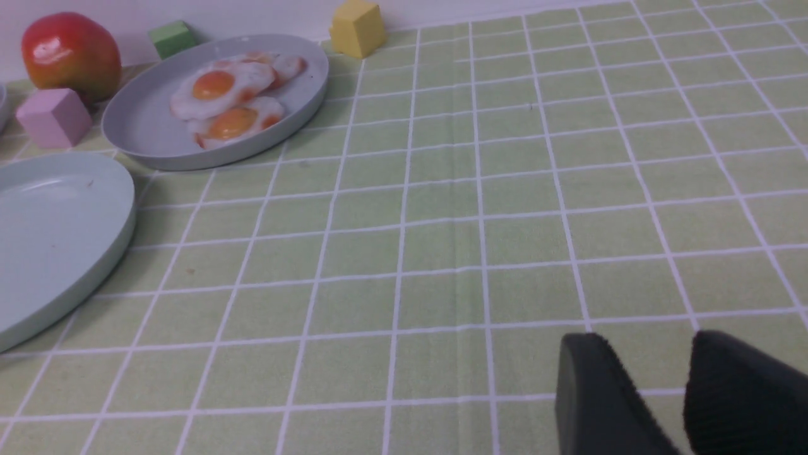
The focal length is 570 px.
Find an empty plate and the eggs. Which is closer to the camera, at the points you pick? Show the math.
Empty plate: pixel (56, 222), depth ~ 39.9 cm
Eggs: pixel (221, 91), depth ~ 46.9 cm
Comparison: 39.9 < 46.9
Closer: empty plate
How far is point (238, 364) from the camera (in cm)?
29.1
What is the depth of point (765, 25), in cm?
44.8
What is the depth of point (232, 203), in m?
0.388
